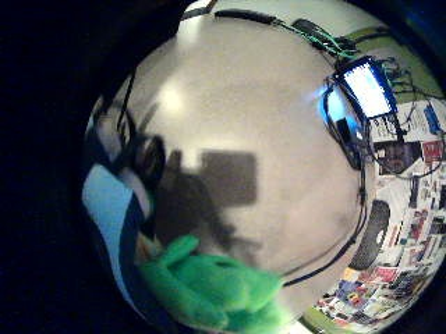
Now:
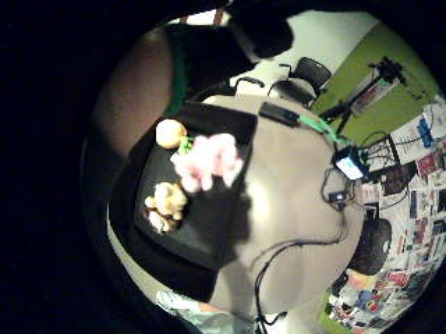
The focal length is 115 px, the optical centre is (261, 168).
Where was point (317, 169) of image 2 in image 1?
[308, 69]
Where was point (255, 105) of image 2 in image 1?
out of view
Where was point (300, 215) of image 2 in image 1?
[260, 139]
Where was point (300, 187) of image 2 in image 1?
[266, 73]
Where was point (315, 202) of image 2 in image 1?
[309, 120]
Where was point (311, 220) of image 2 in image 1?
[299, 168]
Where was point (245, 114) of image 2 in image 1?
out of view
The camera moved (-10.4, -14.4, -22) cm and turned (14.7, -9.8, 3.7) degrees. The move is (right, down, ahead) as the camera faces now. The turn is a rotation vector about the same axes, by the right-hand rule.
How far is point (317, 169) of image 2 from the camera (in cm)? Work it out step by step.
Match in image 1: (308, 69)
Lens distortion: too large to triangulate
Depth by eye ≈ 38.3 cm
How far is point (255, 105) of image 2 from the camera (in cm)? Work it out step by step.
Match in image 1: out of view, so can't triangulate
Depth by eye ≈ 42.1 cm
